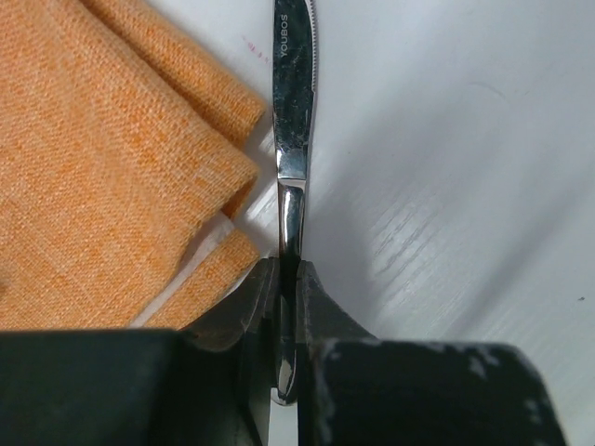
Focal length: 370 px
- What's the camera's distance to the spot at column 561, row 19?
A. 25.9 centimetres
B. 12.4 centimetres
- B
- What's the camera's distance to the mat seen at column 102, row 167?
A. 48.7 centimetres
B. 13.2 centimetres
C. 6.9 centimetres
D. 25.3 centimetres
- B
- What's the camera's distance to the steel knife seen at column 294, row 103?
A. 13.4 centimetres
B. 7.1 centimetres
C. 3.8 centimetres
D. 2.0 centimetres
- A
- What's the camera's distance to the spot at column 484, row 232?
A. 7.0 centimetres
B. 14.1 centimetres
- B
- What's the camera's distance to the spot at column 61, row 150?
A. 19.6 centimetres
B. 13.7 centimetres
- B
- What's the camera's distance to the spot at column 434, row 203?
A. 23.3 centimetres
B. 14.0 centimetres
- B
